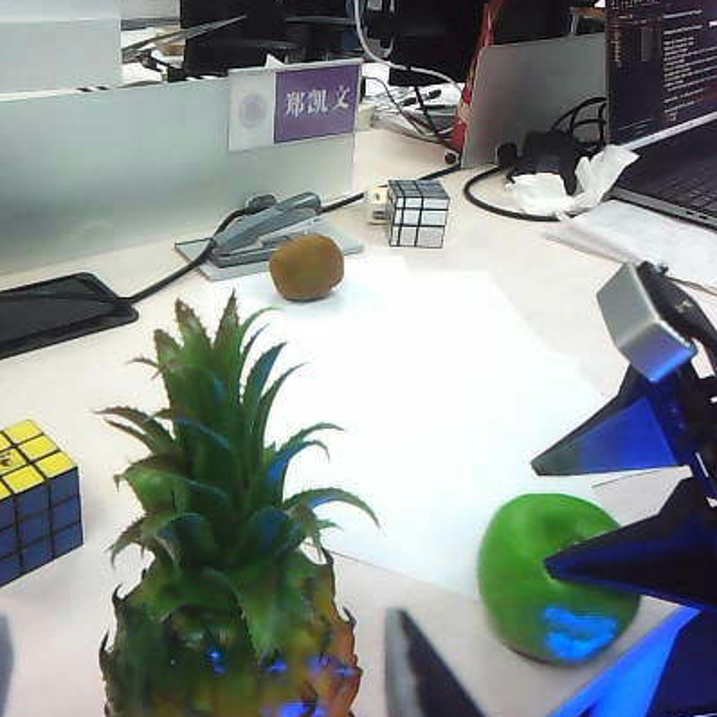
If you edit the photo so the apple and the spiky green crown trade places, would the spiky green crown then be on the right or left of the apple?
(A) right
(B) left
(A)
Measuring how far the apple is from the spiky green crown, with the tape's end hooked on the spiky green crown, which way does the tape run across the photo: left or right?
(A) left
(B) right
(B)
With x increasing rightward, is the step dx from the grey stapler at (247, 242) to the image centre positive?
(A) yes
(B) no
(A)
If the hand sits mid-frame, which side of it, right or left, has more room to spare because of the grey stapler?
(A) right
(B) left
(A)
